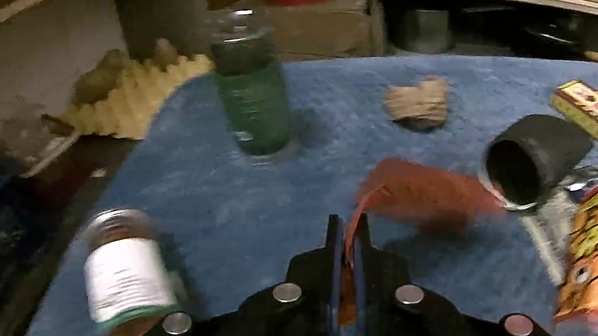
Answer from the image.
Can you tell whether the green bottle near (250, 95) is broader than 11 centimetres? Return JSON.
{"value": false}

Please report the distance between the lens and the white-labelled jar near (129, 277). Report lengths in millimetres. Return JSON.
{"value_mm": 148}

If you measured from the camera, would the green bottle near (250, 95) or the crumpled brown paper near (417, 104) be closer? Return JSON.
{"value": "green bottle"}

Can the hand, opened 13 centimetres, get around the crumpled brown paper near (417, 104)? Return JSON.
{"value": true}

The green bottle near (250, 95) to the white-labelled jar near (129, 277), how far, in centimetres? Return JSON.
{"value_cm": 15.2}

